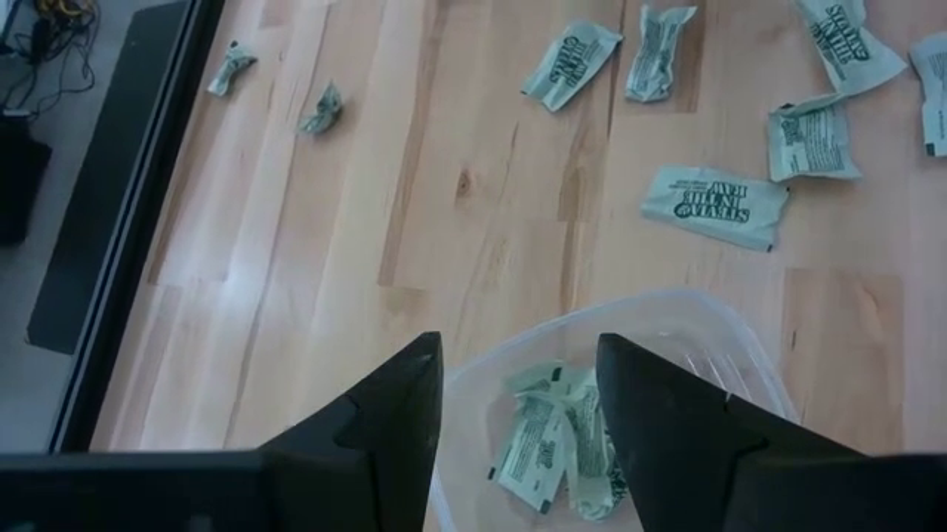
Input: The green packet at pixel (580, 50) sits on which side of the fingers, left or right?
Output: right
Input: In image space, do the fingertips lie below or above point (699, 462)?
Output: above
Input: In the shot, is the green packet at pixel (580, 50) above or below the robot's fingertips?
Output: above
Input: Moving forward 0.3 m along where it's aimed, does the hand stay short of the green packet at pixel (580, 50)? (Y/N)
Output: N
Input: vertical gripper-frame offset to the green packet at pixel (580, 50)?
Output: up: 0.081 m
